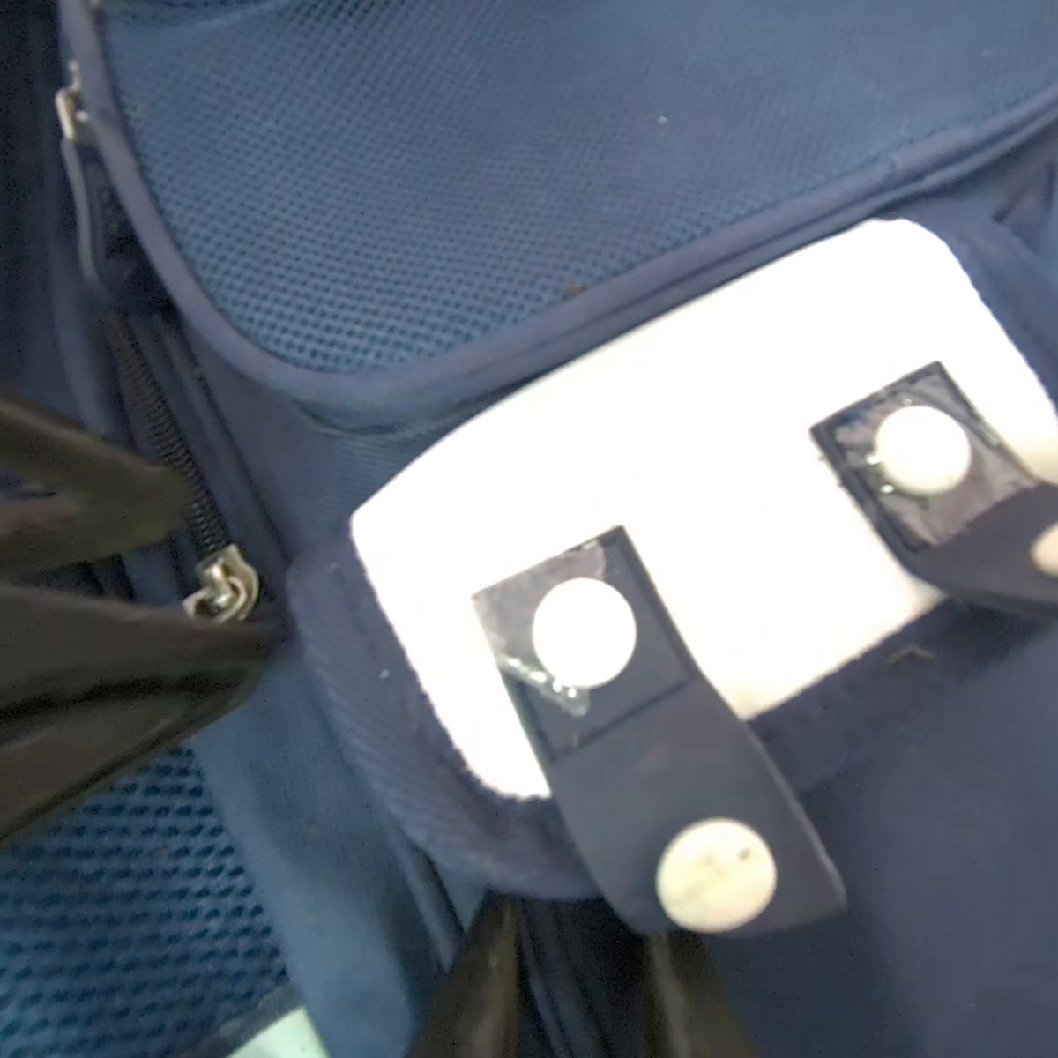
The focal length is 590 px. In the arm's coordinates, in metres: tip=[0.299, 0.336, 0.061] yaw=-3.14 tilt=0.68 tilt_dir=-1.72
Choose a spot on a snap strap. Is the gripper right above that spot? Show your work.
Snap strap: at (654, 778)
Going straight down, the gripper lands at: (572, 868)
Offset right in the image: about 0.007 m
Offset up in the image: about 0.017 m
Image right, in the arm's axes = (cos(yaw), sin(yaw)) = (cos(-3.14), sin(-3.14)) = (-1.000, -0.002)
Image up, in the arm's axes = (-sin(yaw), cos(yaw)) = (0.002, -1.000)
Move = offset right * image right + offset up * image up = 0.007 * (-1.000, -0.002) + 0.017 * (0.002, -1.000) = (-0.007, -0.017) m
Target = tip + move = (0.299, 0.336) + (-0.007, -0.017) = (0.292, 0.319) m
Length of the move = sqrt((-0.007)^2 + (-0.017)^2) = 0.018 m
Lined up (within 0.02 m)? 0.018 < 0.02, so yes
